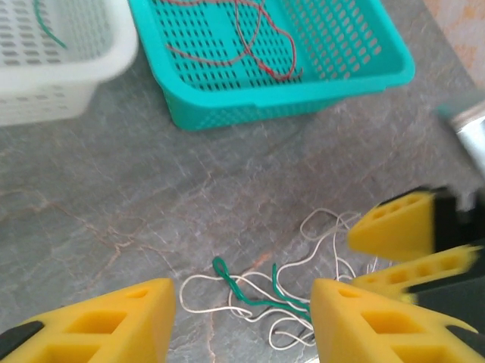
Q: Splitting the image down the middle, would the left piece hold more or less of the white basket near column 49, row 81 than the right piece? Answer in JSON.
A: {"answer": "more"}
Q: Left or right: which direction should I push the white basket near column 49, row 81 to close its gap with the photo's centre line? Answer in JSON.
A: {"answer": "right"}
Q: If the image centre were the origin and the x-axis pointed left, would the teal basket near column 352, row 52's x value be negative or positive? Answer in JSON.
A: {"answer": "negative"}
